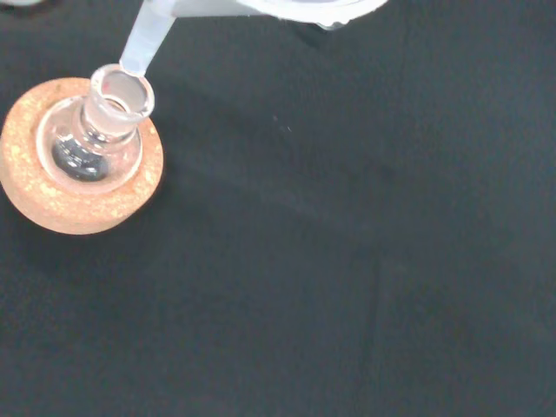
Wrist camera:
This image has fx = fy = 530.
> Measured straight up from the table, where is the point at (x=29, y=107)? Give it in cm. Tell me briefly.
It's 3.2 centimeters up.
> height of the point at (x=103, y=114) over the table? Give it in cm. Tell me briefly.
Its height is 8.6 centimeters.
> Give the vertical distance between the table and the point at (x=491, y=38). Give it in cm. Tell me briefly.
It's 0.0 centimeters up.
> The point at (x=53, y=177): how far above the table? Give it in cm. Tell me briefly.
Its height is 3.3 centimeters.
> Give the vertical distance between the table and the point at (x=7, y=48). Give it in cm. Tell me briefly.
It's 0.0 centimeters up.
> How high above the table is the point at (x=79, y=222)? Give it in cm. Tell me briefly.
Its height is 2.7 centimeters.
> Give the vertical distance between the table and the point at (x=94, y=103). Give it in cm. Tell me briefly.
It's 8.8 centimeters up.
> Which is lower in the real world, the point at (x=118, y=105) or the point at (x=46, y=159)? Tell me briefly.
It's the point at (x=46, y=159).
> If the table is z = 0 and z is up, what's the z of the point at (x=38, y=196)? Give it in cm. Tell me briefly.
Its height is 3.2 centimeters.
